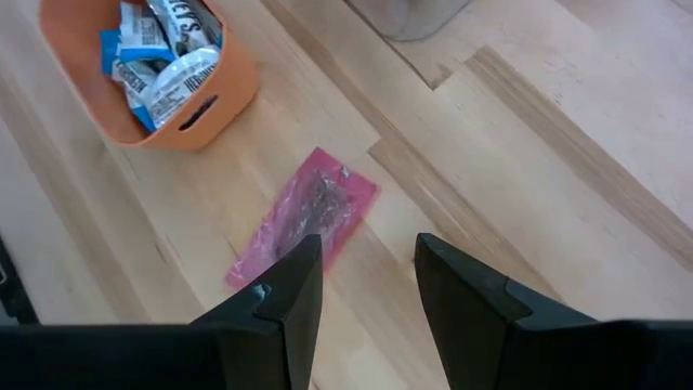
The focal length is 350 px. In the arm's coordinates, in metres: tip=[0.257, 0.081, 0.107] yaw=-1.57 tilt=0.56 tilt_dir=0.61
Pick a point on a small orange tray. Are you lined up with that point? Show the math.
Small orange tray: at (73, 17)
Going straight down, the gripper lands at: (425, 238)
Error right in the image ~ -0.249 m
Error up in the image ~ 0.162 m
Image right, in the arm's axes = (cos(yaw), sin(yaw)) = (cos(-1.57), sin(-1.57)) = (0.001, -1.000)
Image up, in the arm's axes = (-sin(yaw), cos(yaw)) = (1.000, 0.001)
Move = error right * image right + error up * image up = -0.249 * (0.001, -1.000) + 0.162 * (1.000, 0.001) = (0.162, 0.249) m
New position = tip + move = (0.257, 0.081) + (0.162, 0.249) = (0.419, 0.330) m
Distance to move = sqrt(0.162**2 + 0.249**2) = 0.297 m
Lined up (within 0.02 m)? 0.297 >= 0.02, so no
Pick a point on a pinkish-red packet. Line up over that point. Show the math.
Pinkish-red packet: at (323, 202)
Going straight down, the gripper lands at: (425, 238)
Error right in the image ~ -0.066 m
Error up in the image ~ 0.023 m
Image right, in the arm's axes = (cos(yaw), sin(yaw)) = (cos(-1.57), sin(-1.57)) = (0.001, -1.000)
Image up, in the arm's axes = (-sin(yaw), cos(yaw)) = (1.000, 0.001)
Move = error right * image right + error up * image up = -0.066 * (0.001, -1.000) + 0.023 * (1.000, 0.001) = (0.023, 0.066) m
New position = tip + move = (0.257, 0.081) + (0.023, 0.066) = (0.280, 0.147) m
Distance to move = sqrt(0.023**2 + 0.066**2) = 0.070 m
Lined up already (within 0.02 m)? 0.070 >= 0.02, so no
